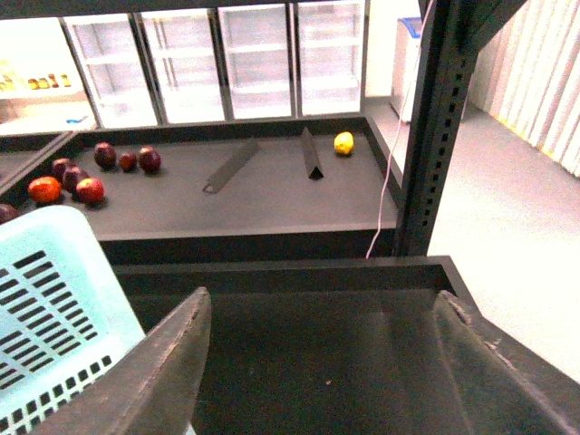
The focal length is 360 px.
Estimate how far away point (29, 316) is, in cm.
35.9
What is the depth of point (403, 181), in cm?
70.8
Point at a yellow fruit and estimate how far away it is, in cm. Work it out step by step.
Pixel: (343, 141)
Edge pixels: (344, 131), (344, 156)
Apparent span = 156 − 131 = 25 px
Physical span ≈ 8.8 cm
Distance = focal length × physical span / apparent span = 360 × 8.8 / 25 = 126.7 cm
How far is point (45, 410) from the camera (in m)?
0.390
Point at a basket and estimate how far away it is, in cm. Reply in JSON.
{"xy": [50, 309], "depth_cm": 36.0}
